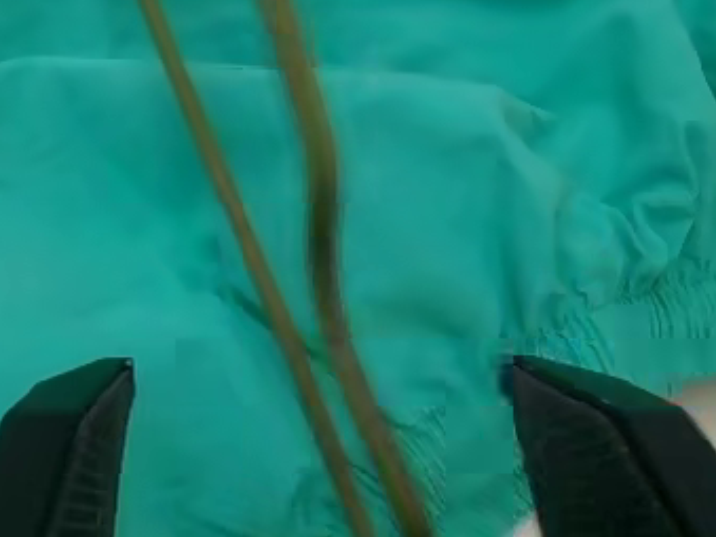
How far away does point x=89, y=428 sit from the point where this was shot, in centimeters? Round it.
8 centimeters
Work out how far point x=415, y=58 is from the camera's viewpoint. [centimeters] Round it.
20 centimeters
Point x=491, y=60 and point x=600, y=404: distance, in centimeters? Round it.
14 centimeters
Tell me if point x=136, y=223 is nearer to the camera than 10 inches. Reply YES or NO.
YES
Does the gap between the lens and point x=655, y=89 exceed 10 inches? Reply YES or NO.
NO
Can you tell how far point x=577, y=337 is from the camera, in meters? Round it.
0.18 meters
